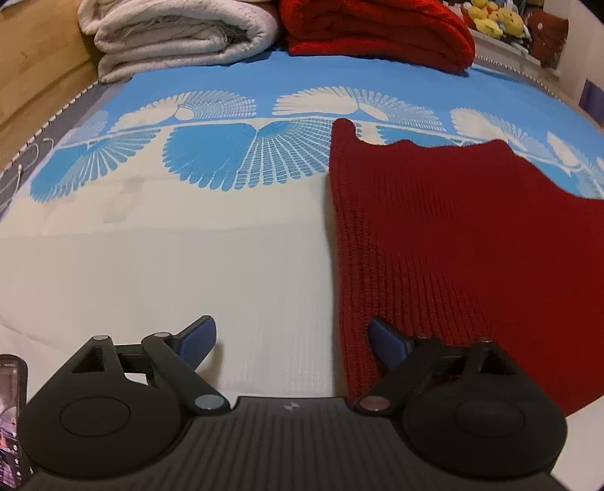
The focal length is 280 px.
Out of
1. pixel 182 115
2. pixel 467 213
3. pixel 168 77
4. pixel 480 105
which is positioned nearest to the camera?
pixel 467 213

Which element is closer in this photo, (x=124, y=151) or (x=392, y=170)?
(x=392, y=170)

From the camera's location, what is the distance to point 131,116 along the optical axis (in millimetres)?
416

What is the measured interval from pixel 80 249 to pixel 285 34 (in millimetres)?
727

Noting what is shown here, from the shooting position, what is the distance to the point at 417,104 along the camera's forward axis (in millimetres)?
426

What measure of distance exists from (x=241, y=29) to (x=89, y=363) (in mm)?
733

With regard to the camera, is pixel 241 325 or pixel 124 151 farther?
pixel 124 151

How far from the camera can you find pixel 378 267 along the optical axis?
169 millimetres

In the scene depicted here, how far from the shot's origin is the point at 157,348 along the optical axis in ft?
0.28

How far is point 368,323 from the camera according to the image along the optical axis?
146 mm

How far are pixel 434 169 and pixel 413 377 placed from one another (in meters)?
0.24

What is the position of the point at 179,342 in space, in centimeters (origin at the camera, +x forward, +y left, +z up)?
(10.8, 4.8, -3.8)

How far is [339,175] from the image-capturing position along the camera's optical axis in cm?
21.3

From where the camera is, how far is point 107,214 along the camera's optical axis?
0.26m

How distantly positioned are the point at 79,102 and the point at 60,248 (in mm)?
615

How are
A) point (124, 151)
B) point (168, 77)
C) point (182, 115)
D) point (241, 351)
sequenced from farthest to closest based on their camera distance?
point (168, 77), point (182, 115), point (124, 151), point (241, 351)

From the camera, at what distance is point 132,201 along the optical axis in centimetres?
27.3

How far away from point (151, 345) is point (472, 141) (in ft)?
1.57

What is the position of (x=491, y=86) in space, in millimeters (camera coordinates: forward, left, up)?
(588, -608, 510)

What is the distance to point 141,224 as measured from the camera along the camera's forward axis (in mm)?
252

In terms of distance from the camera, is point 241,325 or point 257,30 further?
point 257,30

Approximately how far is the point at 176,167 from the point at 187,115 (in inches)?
6.01

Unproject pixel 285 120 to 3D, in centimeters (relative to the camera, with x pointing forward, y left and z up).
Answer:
(36.7, 1.3, 18.7)
